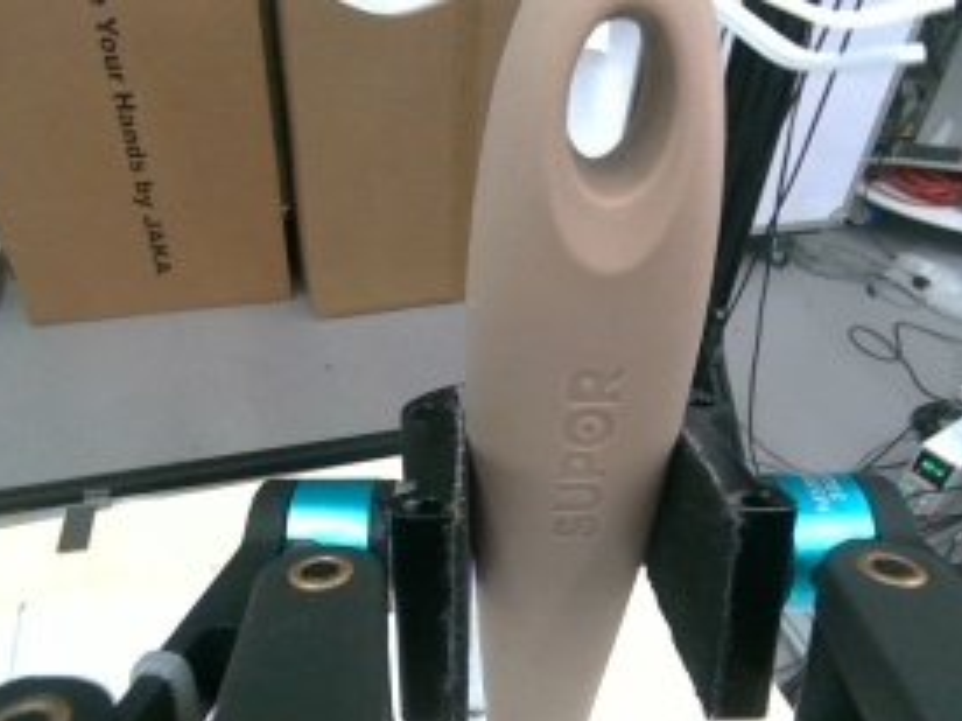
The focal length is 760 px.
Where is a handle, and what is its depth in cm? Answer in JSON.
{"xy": [596, 225], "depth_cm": 7.5}
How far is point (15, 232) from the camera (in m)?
1.650
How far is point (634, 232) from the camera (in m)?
0.076
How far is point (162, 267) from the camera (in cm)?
180.6
